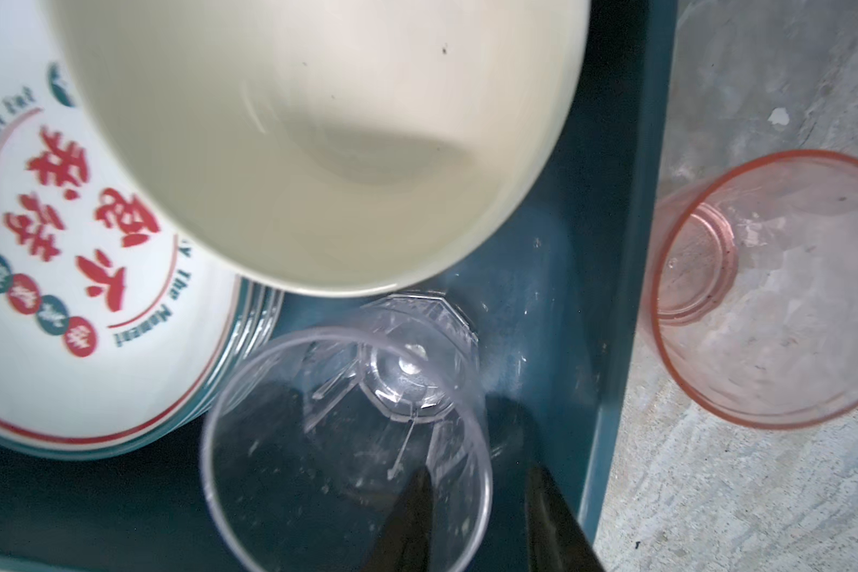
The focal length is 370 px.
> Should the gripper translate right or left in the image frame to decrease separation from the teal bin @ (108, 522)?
Left
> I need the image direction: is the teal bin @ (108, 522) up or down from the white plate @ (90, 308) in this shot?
Down
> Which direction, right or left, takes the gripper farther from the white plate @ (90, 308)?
Right
